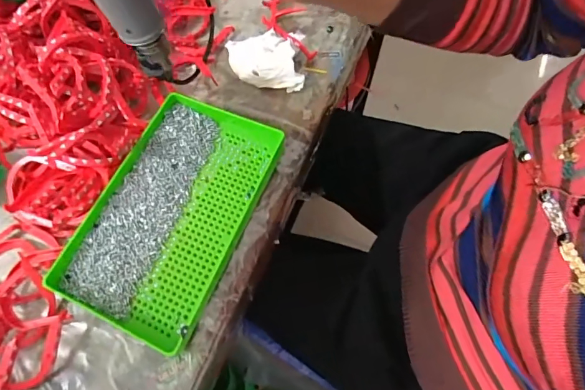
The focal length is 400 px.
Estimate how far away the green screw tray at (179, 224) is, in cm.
43.2
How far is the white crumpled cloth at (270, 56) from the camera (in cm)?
51.3
